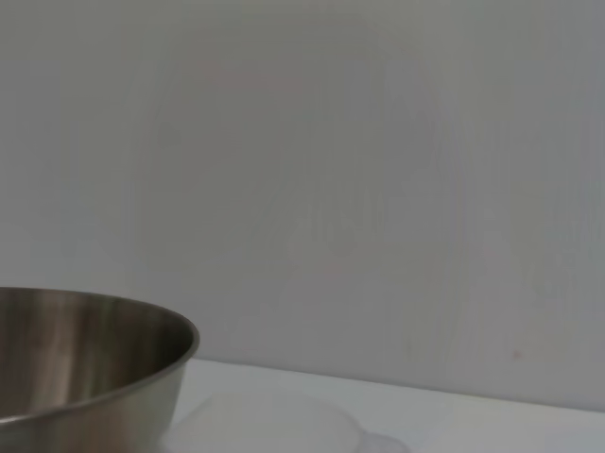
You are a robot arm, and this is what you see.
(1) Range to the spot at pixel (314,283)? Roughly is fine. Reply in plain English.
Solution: The spot at pixel (314,283) sits 51 cm from the camera.
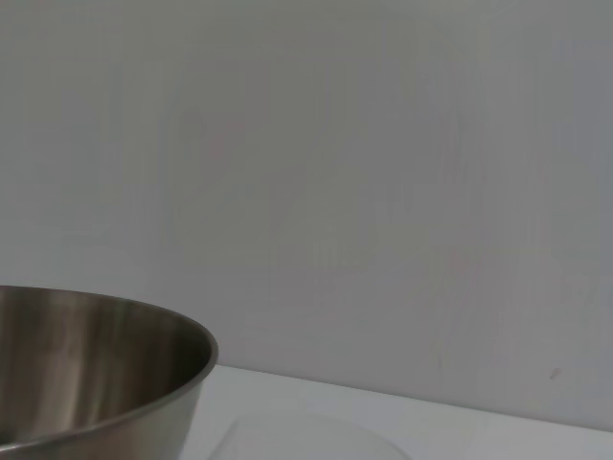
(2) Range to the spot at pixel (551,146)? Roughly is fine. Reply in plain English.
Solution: The spot at pixel (551,146) sits 44 cm from the camera.
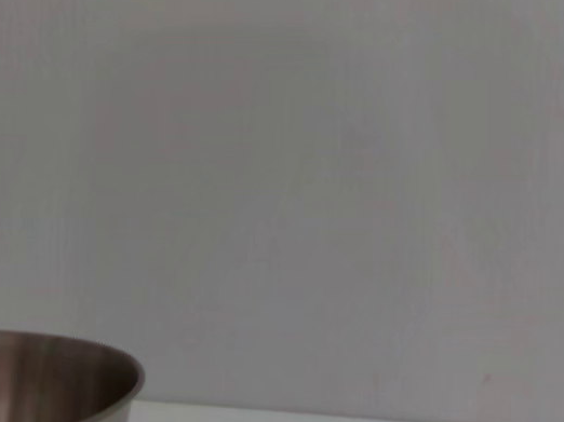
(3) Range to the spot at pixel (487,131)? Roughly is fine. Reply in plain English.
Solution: The spot at pixel (487,131) sits 50 cm from the camera.
